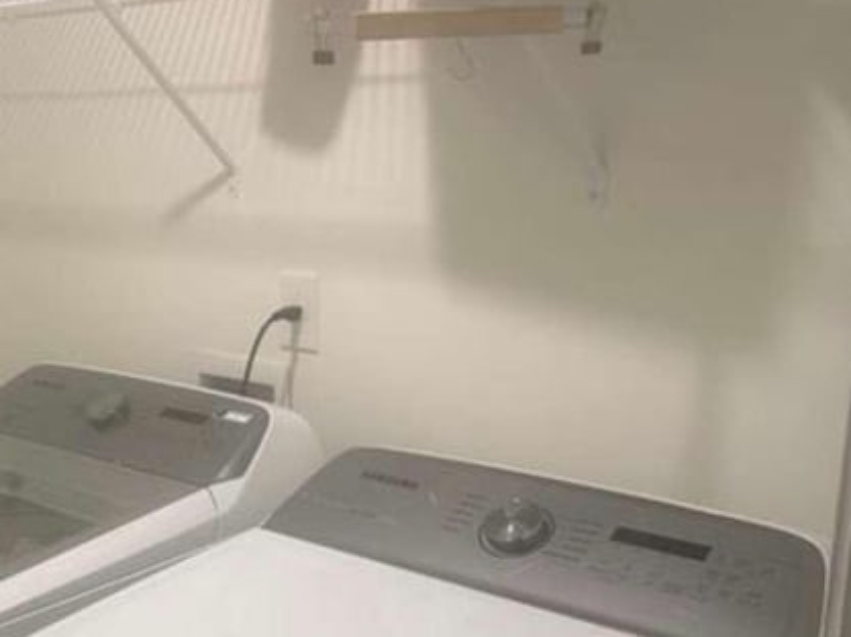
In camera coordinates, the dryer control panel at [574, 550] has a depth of 61.9 in.
